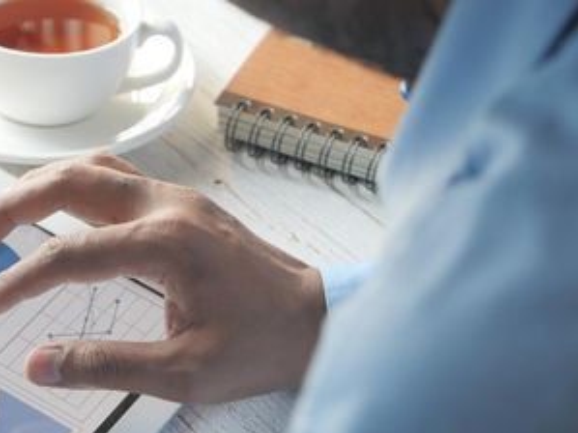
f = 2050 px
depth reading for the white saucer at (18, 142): 102.3 centimetres
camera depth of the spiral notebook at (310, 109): 103.7 centimetres
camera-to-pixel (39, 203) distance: 94.4 centimetres
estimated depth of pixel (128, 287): 95.0 centimetres
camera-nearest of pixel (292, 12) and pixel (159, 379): pixel (292, 12)
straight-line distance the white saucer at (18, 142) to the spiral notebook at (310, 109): 14.8 centimetres
